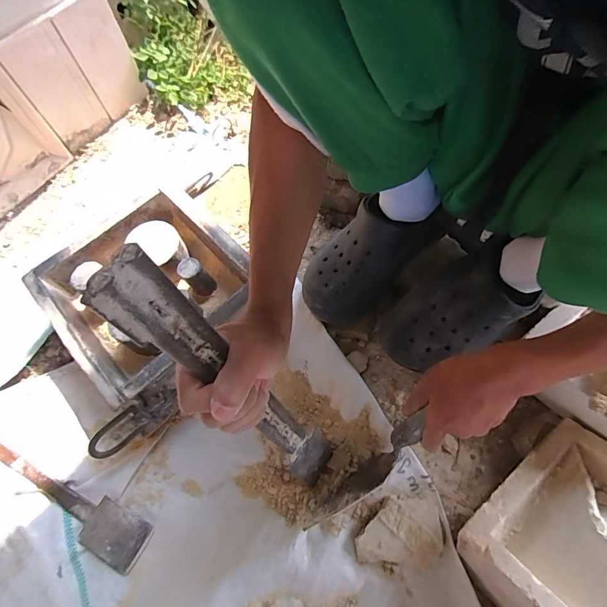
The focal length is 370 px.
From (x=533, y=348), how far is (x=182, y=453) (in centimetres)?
44.2

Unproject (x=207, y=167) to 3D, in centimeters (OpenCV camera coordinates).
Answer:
(-18.7, -26.6, 72.9)

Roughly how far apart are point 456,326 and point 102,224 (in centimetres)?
62.6

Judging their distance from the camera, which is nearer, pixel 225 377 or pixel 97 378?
pixel 225 377

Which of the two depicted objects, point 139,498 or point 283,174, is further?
point 139,498

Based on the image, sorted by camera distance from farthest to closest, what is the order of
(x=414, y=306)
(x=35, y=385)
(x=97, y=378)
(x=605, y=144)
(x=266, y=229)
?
(x=35, y=385)
(x=414, y=306)
(x=97, y=378)
(x=266, y=229)
(x=605, y=144)

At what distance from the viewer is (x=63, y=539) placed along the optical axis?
1.520ft

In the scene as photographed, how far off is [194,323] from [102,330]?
370 millimetres

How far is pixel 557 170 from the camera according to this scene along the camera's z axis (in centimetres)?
27.0

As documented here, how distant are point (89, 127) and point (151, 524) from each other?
27.74 inches

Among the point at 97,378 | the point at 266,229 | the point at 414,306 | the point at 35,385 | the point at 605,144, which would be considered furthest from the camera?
the point at 35,385

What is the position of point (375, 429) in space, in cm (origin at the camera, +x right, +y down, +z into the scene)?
(9.3, 16.4, 48.9)

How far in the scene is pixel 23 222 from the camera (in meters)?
0.657

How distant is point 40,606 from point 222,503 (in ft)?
0.718

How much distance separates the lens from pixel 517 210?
0.347 metres

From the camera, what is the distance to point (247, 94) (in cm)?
81.0

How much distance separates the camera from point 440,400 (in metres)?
0.393

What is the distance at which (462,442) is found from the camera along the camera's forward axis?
1.587ft

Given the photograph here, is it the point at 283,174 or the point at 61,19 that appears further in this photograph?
the point at 61,19

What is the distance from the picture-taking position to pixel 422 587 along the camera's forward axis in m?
0.433

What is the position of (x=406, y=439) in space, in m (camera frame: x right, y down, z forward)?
(0.116, 0.154, 0.425)

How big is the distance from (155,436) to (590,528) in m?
0.513

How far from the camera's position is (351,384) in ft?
1.687
